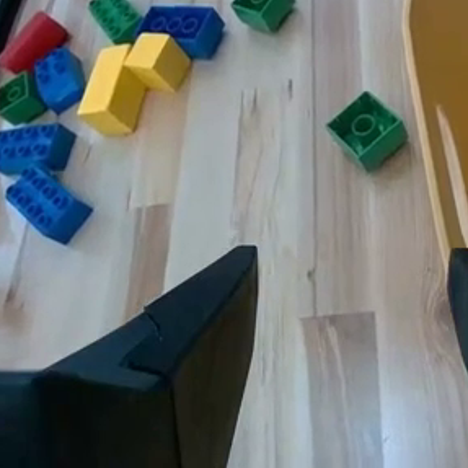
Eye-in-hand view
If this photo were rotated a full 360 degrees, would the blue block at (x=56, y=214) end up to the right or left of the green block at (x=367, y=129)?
left

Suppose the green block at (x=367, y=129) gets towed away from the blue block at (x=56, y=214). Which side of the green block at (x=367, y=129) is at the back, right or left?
left

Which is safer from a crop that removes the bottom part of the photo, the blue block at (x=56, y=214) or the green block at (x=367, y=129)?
the green block

